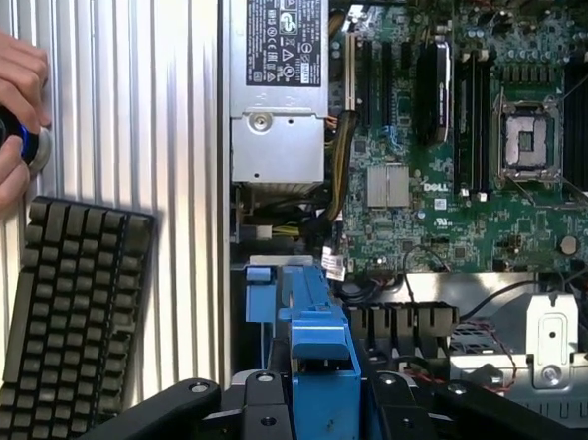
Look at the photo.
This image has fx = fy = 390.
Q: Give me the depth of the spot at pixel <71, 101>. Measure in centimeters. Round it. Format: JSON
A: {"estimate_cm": 42}
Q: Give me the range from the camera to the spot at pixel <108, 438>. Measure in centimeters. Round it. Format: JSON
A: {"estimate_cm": 8}
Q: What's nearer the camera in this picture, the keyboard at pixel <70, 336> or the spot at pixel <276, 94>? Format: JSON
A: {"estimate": "spot at pixel <276, 94>"}
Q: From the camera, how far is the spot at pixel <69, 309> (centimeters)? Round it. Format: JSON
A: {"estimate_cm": 39}
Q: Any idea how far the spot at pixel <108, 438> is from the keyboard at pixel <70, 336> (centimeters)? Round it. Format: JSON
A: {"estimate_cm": 37}
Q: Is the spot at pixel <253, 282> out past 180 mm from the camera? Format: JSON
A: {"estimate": true}
